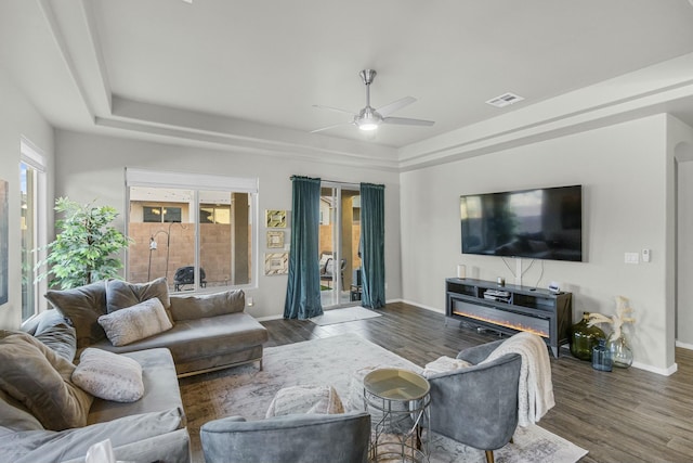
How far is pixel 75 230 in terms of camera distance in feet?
11.9

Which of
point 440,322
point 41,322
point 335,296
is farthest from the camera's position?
point 335,296

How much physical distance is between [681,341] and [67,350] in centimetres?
634

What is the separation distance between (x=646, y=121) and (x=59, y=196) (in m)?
6.69

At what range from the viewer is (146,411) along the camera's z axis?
1960mm

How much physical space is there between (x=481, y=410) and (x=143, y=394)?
203 centimetres

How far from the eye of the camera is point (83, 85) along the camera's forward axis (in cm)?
308

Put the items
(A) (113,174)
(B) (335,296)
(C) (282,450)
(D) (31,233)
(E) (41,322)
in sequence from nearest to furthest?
1. (C) (282,450)
2. (E) (41,322)
3. (D) (31,233)
4. (A) (113,174)
5. (B) (335,296)

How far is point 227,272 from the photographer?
5391 millimetres

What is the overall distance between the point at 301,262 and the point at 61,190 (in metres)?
3.26

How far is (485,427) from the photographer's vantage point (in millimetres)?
1918

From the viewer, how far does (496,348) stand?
2.41 meters

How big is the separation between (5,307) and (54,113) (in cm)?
206

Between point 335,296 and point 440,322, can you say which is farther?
point 335,296

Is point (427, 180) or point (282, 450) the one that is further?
point (427, 180)

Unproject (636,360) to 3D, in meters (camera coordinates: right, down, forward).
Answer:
(3.07, 1.37, 3.64)

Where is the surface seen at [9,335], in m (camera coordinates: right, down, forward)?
(-1.85, 0.57, 1.88)

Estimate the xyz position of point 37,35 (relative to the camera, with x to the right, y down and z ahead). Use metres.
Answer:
(-1.91, -1.21, 2.12)

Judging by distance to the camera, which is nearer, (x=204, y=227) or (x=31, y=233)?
(x=31, y=233)

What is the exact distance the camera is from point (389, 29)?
2.62 meters

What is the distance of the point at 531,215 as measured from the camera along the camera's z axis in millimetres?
4473

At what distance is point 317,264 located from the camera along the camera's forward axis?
229 inches

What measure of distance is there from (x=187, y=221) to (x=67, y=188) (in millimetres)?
1428
